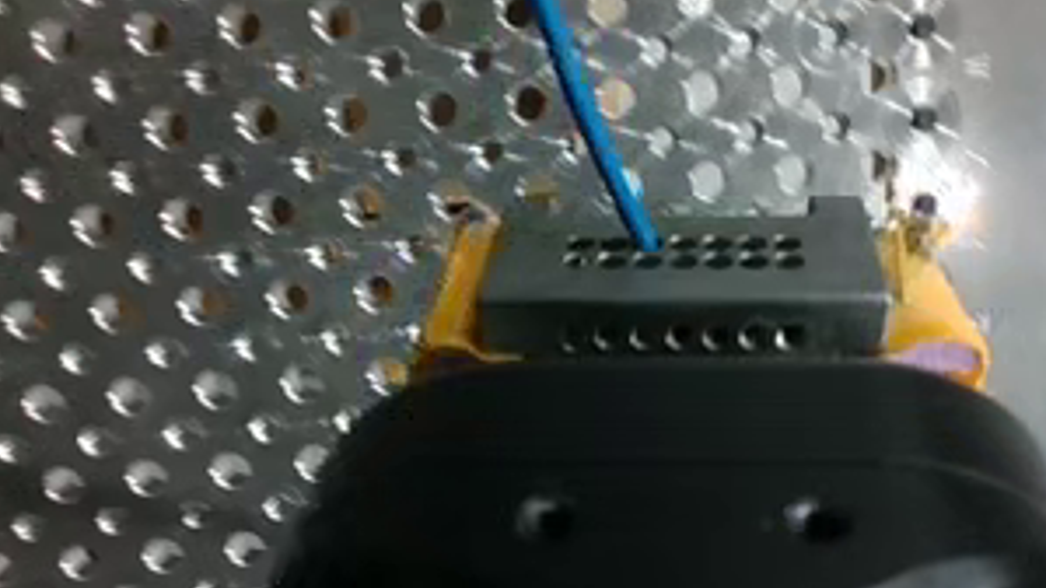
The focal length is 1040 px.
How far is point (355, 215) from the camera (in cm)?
24.2
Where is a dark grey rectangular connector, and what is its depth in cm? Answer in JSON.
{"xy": [757, 285], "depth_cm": 10.7}
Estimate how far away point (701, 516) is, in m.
0.070
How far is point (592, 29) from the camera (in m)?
0.235
